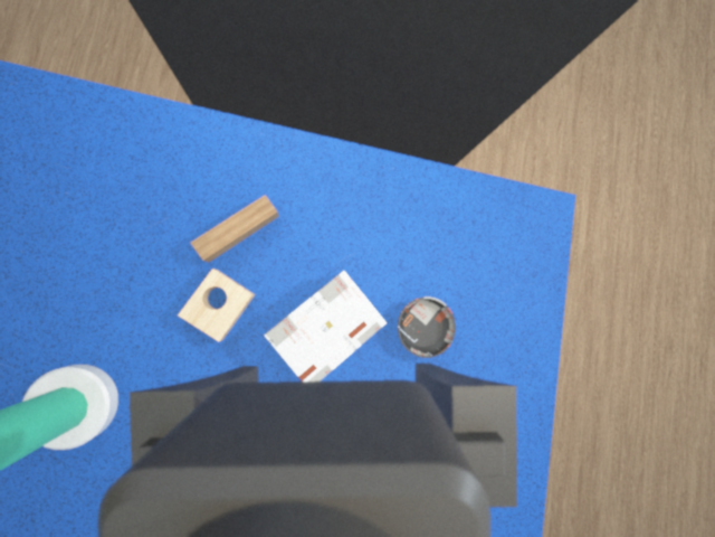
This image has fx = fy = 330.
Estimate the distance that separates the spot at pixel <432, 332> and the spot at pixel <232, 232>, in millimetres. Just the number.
294
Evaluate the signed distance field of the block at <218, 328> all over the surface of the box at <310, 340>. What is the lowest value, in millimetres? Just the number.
41
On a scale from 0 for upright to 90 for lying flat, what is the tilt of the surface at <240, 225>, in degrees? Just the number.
90
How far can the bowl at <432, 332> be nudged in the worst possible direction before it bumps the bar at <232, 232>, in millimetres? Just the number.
206
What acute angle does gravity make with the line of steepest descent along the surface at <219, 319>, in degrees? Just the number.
90
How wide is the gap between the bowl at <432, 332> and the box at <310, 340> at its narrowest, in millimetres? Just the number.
21
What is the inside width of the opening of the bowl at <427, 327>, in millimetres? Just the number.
76
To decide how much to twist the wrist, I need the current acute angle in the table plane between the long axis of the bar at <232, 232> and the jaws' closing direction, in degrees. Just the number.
35
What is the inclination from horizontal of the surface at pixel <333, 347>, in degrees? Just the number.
0
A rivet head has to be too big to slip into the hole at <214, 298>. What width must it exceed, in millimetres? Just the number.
29
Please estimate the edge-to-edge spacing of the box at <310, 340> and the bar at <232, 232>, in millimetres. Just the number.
111
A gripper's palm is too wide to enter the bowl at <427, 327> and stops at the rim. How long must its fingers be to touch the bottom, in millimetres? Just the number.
15
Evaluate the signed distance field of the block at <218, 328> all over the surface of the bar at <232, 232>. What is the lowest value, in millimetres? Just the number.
14
